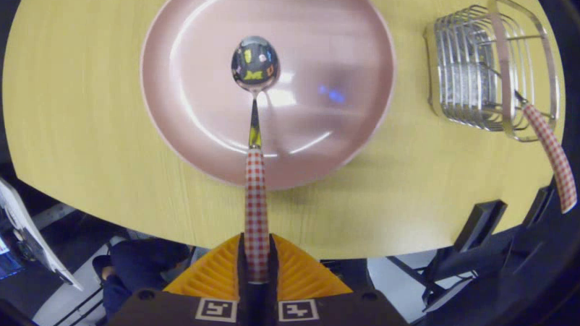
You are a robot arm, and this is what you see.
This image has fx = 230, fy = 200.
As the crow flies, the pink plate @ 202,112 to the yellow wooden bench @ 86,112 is 16.3cm.
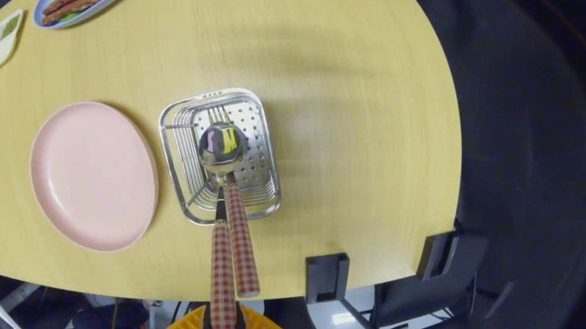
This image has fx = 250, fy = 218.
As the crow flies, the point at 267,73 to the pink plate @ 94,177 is 24.8cm.
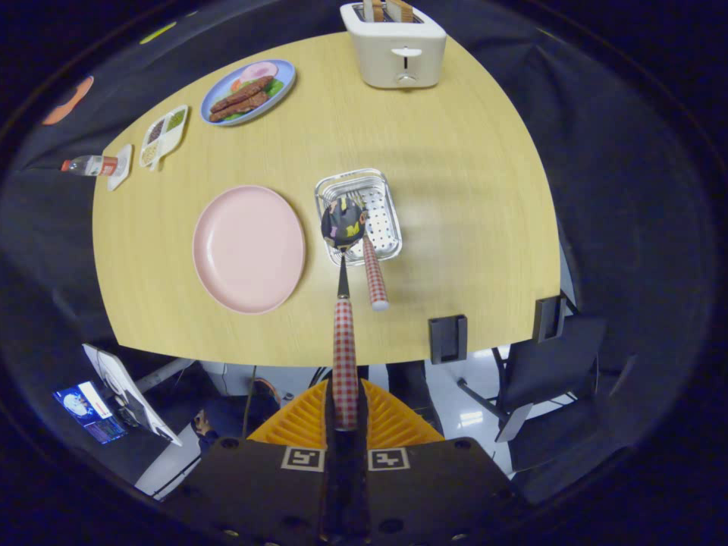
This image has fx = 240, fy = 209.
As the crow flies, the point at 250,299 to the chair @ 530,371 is 84.6cm.
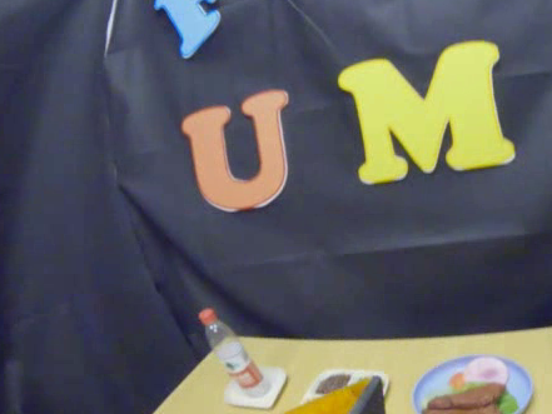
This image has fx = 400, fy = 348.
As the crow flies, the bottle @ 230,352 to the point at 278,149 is 47.4cm.
